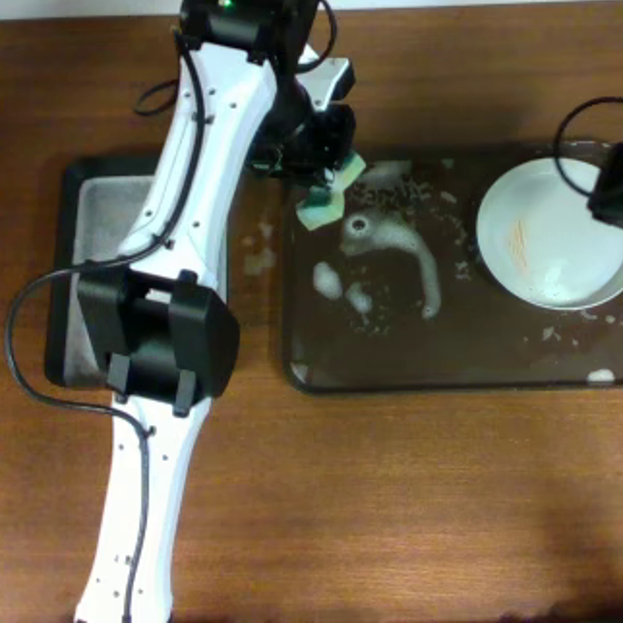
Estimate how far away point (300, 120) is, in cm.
76.9
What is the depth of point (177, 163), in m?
0.616
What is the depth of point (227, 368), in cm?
66.7
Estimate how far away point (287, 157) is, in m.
0.802
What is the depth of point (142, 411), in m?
0.649
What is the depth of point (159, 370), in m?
0.641
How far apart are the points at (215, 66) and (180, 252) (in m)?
0.142
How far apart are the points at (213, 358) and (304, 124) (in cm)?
24.9
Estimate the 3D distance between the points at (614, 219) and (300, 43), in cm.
31.8
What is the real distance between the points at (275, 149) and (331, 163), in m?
0.052
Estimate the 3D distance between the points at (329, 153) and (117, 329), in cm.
27.2
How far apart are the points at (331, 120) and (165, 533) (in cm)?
38.4
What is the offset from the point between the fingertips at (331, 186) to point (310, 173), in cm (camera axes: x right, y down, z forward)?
-1.6, -0.4, -8.3
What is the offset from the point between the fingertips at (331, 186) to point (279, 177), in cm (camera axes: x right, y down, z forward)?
-4.5, -0.2, -7.3
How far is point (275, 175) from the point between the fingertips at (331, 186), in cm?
9.0
